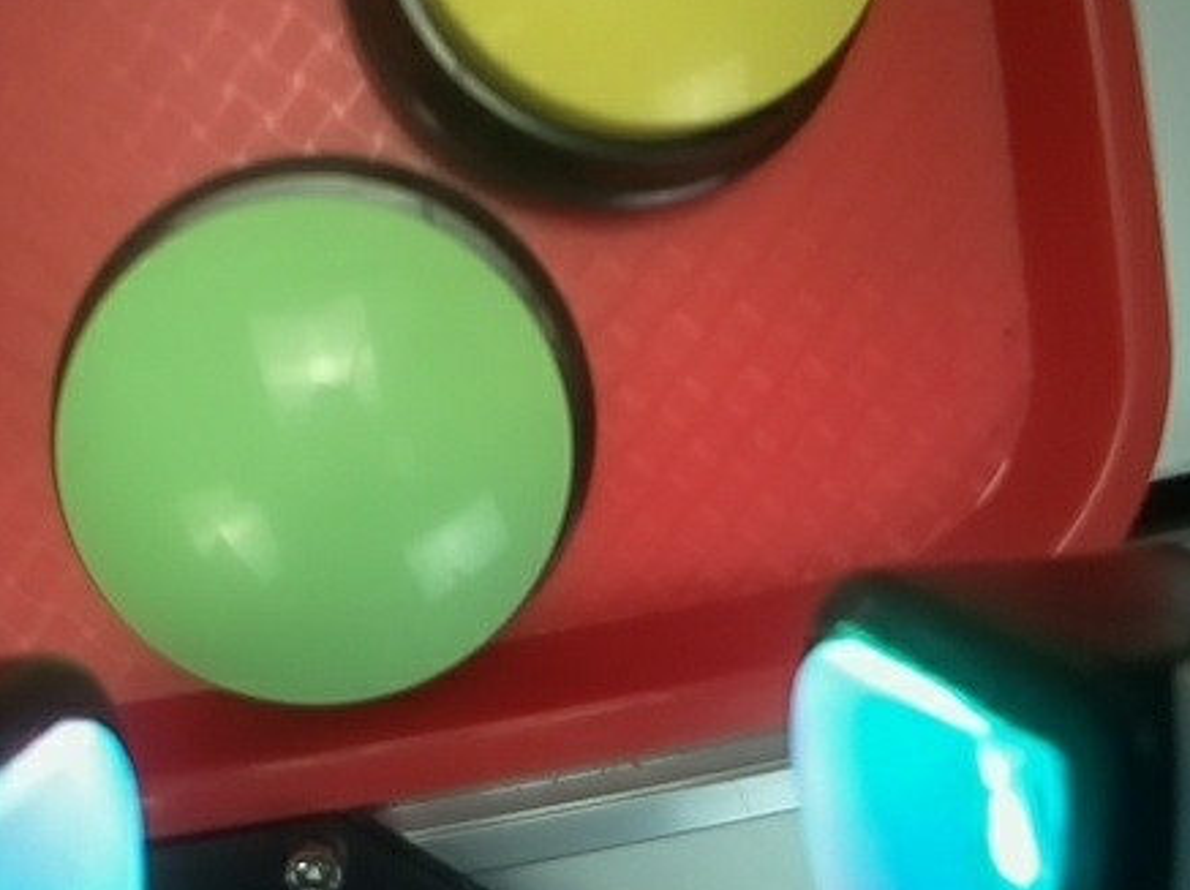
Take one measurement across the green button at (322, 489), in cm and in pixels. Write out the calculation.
Actual size ≈ 7.9 cm
Opposite edges: (322, 159), (322, 706)
Apparent size = 706 − 159 = 547 px
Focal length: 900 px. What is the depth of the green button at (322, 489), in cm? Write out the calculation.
Distance = focal length × actual size / apparent size = 900 × 7.9 / 547 = 13.0 cm
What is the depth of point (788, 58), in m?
0.122
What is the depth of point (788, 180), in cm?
16.0
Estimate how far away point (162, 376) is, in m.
0.120
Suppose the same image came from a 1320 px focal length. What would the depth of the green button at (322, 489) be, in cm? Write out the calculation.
Distance = focal length × actual size / apparent size = 1320 × 7.9 / 547 = 19.1 cm
